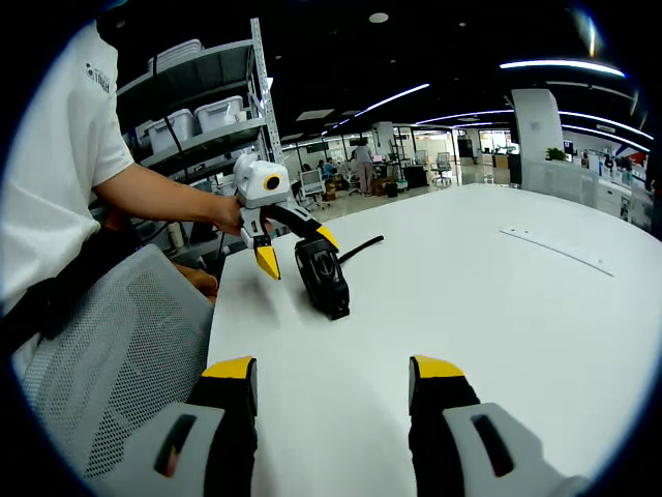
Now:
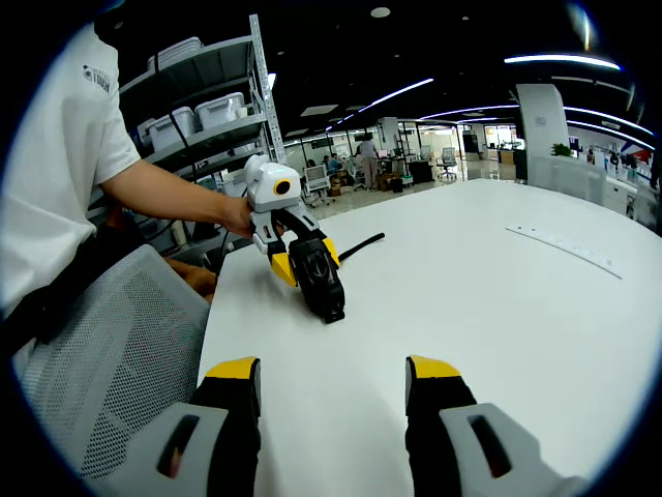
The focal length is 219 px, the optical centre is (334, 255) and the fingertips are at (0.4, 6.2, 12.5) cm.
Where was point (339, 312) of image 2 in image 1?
[345, 309]
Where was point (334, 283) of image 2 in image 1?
[339, 281]
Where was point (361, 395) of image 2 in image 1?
[359, 396]
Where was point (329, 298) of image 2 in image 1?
[335, 296]
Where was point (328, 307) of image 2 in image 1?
[334, 303]
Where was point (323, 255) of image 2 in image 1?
[329, 254]
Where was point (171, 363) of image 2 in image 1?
[175, 364]
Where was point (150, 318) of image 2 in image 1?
[154, 318]
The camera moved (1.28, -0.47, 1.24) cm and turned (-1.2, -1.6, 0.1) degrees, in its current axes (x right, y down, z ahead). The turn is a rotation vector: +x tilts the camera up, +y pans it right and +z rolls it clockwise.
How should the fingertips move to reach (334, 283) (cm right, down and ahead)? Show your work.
In image 1: (339, 281)
Lens distortion: small
Corrected for the turn = (339, 281) rotated by (1.2, 1.6, -0.1) degrees = (345, 276)
Shift in x = 345 - 334 = 11 px
Pixels from centre = 345 - 334 = 11 px
Depth = (focal length * move right - pixels from centre * move ahead) / shift = (219 * 1.28 - 11 * 1.24) / 11 = (280.32 - 13.64) / 11 = 266.68 / 11 = 24.2 cm
Right of the camera = (x - centre x) * depth / focal length = (334 - 334) * 24.2 / 219 = 0.0 cm
Down from the camera = (y - centre y) * depth / focal length = (283 - 255) * 24.2 / 219 = 3.1 cm
Offset = (right, down, depth) - fingertips = (0.0, 3.1, 24.2) - (0.4, 6.2, 12.5) = (-0.4, -3.1, 11.7) cm
Between the fingers? no
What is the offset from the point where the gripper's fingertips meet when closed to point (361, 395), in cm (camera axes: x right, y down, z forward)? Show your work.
In image 1: (359, 396)
Lens distortion: too large to triangulate
Estimated depth ≈ 15.2 cm
Right of the camera ≈ 2.2 cm
Down from the camera ≈ 11.4 cm
Offset = (right, down, depth) - fingertips = (2.2, 11.4, 15.2) - (0.4, 6.2, 12.5) = (1.8, 5.2, 2.7) cm
Between the fingers? no
